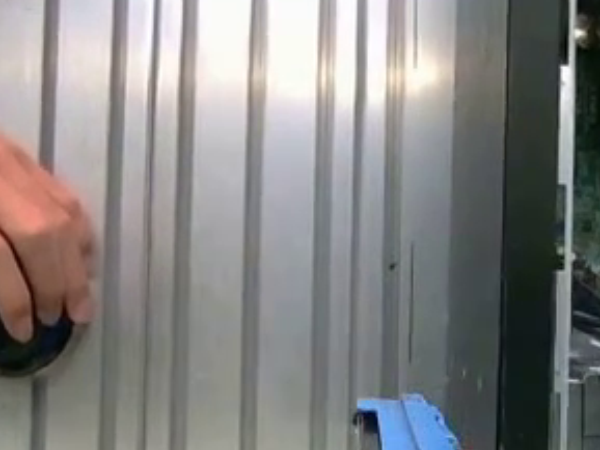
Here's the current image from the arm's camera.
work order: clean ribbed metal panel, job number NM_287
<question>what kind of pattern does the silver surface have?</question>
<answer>it has vertical ridges and grooves running up and down it.</answer>
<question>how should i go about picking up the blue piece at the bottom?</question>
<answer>grip it gently by its sides</answer>
<question>Need depth of the point at <3, 332> from the camera.</question>
<answer>Approximately 42.7cm</answer>
<question>what's the gap in depth from point <526, 368> to point <219, 347></question>
<answer>Approximately 18.6cm</answer>
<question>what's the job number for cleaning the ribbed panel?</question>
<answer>the job number is NM_287.</answer>
<question>Point <567, 243> closer than point <250, 119>? Answer yes or no.</question>
<answer>Yes</answer>
<question>Distance, point <567, 243> to the point at <3, 332>?</question>
<answer>Approximately 28.4cm</answer>
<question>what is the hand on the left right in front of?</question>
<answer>a ribbed metal surface</answer>
